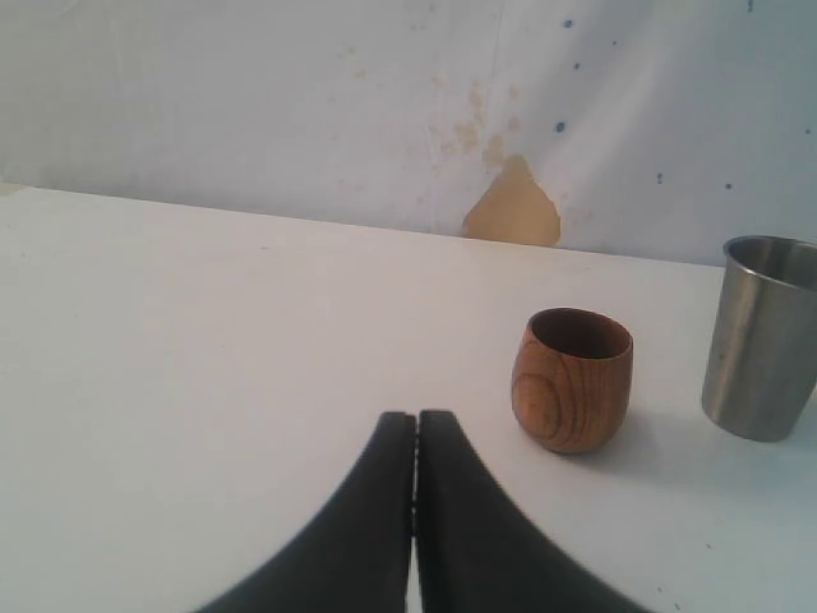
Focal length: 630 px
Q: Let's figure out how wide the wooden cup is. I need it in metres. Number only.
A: 0.069
